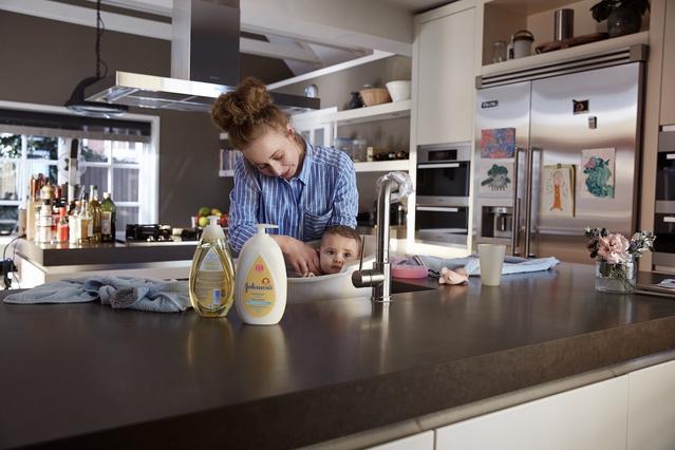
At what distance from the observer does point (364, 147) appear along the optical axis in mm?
5785

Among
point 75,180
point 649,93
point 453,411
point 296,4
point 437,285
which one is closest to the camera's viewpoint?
point 453,411

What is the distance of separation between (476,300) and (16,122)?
6.02m

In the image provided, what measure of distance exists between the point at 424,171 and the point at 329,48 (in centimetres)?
258

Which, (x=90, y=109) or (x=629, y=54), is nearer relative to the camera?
(x=629, y=54)

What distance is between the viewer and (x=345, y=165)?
7.19ft

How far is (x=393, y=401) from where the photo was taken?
35.3 inches

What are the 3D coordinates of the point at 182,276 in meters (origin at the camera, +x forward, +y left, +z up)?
(3.84, 0.95, -0.31)

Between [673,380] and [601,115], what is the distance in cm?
241

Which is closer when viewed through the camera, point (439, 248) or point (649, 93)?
point (649, 93)

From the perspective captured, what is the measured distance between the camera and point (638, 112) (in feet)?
11.4

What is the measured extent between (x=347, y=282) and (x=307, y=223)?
63cm

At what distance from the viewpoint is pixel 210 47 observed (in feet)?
12.1

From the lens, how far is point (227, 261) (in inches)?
48.9

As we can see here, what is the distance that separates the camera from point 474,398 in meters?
1.01

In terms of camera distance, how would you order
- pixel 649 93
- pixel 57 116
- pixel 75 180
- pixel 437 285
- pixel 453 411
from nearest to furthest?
1. pixel 453 411
2. pixel 437 285
3. pixel 649 93
4. pixel 75 180
5. pixel 57 116

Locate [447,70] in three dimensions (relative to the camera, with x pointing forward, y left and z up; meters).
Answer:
(4.66, -0.81, 1.15)

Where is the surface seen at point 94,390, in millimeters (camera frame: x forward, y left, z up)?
(774, 299, -203)

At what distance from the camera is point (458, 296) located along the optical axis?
1643 mm

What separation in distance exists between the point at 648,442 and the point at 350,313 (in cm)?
79

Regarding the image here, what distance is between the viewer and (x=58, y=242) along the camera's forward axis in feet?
12.1

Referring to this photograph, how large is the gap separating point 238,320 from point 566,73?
10.6ft

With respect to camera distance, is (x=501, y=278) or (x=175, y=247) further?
(x=175, y=247)
